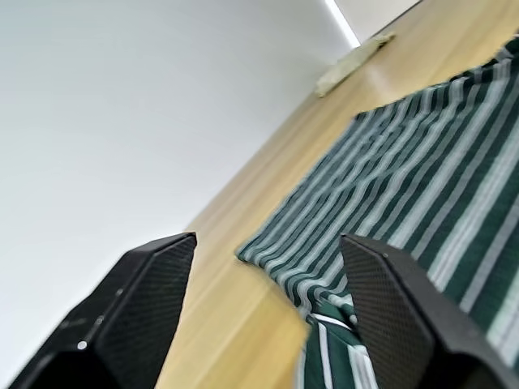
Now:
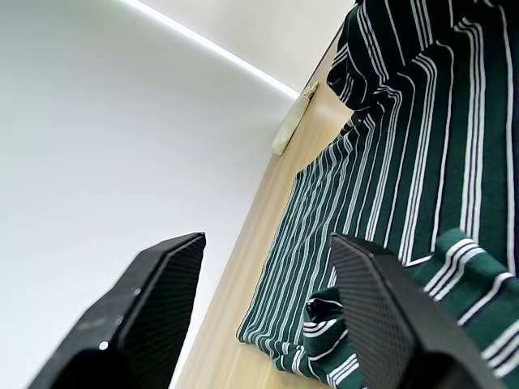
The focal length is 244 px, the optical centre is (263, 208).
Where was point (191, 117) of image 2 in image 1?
[249, 16]
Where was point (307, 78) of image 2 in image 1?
[381, 27]
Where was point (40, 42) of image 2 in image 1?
out of view
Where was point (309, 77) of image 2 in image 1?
[384, 26]
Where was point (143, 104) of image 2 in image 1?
out of view
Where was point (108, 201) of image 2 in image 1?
[134, 68]
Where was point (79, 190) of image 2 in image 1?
[107, 42]
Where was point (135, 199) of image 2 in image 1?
[163, 80]
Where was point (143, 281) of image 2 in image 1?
on the gripper
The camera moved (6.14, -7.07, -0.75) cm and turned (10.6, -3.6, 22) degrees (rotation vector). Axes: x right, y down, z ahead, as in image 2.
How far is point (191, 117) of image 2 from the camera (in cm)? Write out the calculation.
Same point in image 1: (249, 16)
Lens distortion: small
With the camera's turn undone = (249, 16) rotated by (-10.6, 3.6, -22) degrees = (210, 94)
Shift in y = 94 - 117 = -23 px
Pixels from centre = 94 - 208 = -114 px
Depth = (focal length * move down - pixels from centre * move ahead) / shift = (244 * (-7.07) - (-114) * (-0.75)) / (-23) = (-1725.08 - 85.5) / (-23) = -1810.58 / (-23) = 78.7 cm
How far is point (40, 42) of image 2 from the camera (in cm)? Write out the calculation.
Same point in image 1: out of view, so can't triangulate
Depth by eye ~ 68.6 cm
